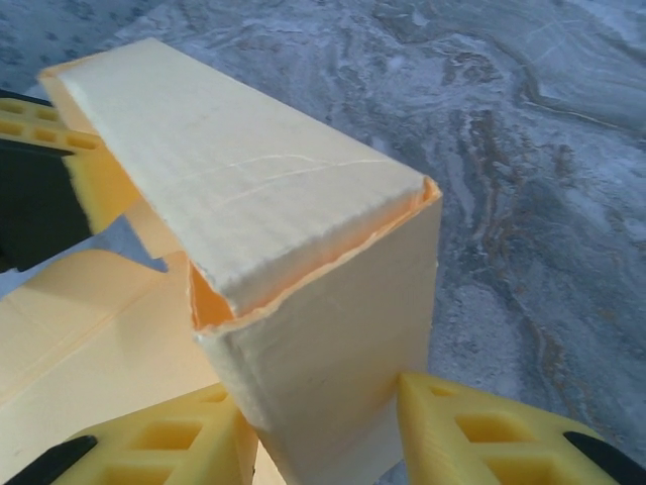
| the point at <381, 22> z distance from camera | 419 millimeters |
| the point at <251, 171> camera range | 80 millimeters |
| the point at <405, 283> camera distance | 76 millimeters |
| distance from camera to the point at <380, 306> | 75 millimeters |
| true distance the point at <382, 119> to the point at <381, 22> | 145 millimeters |
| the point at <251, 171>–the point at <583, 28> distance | 407 millimeters |
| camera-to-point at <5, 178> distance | 138 millimeters |
